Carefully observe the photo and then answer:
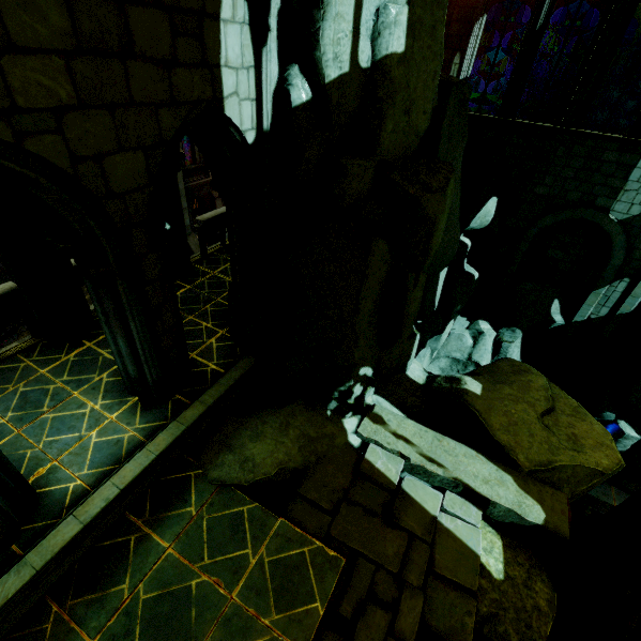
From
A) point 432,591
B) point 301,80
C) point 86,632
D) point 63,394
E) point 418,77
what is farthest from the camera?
point 63,394

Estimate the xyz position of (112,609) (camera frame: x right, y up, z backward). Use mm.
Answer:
(-2614, -3642, -4453)

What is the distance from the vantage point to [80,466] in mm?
5533

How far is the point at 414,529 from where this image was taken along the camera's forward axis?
5.47 m

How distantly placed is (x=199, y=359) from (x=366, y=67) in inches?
249

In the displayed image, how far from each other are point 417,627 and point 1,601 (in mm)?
5181

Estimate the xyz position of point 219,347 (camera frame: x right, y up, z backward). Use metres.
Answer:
(-2.28, -0.61, -7.86)

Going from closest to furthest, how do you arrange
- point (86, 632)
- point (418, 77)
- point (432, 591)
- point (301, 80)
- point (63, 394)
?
point (86, 632) < point (432, 591) < point (301, 80) < point (418, 77) < point (63, 394)

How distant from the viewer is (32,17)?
303cm

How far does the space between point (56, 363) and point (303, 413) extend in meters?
5.16

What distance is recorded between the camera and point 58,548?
4.55m

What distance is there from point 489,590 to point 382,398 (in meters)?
3.61

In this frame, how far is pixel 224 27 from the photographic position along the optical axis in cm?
471

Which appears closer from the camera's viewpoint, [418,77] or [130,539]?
[130,539]

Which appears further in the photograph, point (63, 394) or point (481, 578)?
point (63, 394)

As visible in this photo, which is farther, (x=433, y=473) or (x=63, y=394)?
(x=63, y=394)

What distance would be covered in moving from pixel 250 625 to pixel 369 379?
448cm

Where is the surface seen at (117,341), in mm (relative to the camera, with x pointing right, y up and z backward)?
(-3239, -338, -5543)

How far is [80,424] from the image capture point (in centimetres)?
611

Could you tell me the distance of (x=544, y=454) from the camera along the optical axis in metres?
6.46

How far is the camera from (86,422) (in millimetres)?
6151

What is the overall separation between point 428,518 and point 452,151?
8.30m

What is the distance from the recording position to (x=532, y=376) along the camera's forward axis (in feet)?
25.7
